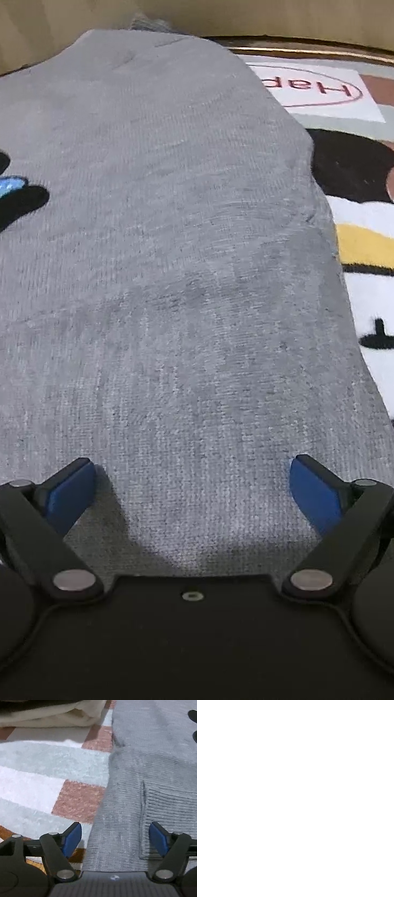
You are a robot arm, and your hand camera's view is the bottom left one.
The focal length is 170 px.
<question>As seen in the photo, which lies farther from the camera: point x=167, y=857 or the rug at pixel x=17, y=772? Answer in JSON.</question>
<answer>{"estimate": "rug at pixel x=17, y=772"}</answer>
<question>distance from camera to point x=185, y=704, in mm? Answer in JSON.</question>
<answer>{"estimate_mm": 335}</answer>
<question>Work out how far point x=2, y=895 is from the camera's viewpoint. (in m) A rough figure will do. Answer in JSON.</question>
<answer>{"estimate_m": 0.05}</answer>
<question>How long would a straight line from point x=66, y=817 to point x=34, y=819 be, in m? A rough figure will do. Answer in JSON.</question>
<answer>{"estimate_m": 0.05}</answer>
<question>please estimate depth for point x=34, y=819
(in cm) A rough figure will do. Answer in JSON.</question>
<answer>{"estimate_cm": 22}</answer>
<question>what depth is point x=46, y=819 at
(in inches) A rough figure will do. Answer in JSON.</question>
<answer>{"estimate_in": 8}</answer>
